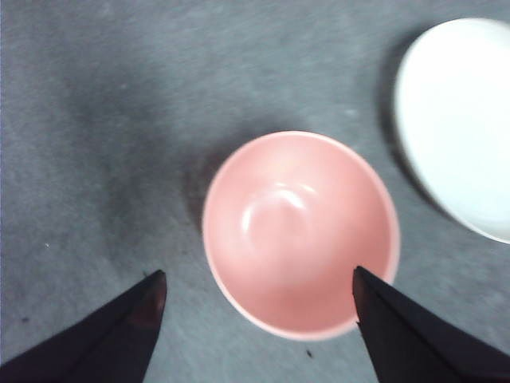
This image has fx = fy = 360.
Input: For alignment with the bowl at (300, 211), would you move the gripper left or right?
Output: right
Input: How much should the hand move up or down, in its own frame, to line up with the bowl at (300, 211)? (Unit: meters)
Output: down: 0.037
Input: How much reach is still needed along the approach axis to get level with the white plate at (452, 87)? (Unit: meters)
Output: 0.237
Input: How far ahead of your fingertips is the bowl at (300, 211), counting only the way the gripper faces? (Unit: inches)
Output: 5.6
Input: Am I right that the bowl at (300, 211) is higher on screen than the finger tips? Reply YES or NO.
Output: YES
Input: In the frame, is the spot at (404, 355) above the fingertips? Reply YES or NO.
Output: NO
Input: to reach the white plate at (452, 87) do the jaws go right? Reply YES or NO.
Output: YES
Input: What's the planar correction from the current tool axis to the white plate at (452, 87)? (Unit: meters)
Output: right: 0.172 and up: 0.044
